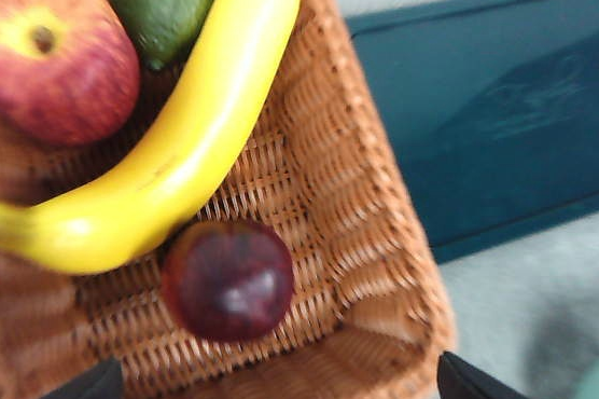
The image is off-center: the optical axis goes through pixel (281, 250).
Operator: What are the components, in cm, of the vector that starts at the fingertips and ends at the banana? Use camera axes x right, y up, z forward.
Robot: -5.7, 7.5, 10.5
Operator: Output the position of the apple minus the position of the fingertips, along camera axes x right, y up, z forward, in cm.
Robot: -9.6, 10.6, 7.8
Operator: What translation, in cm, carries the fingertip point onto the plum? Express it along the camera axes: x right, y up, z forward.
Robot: -2.3, 1.8, 8.0
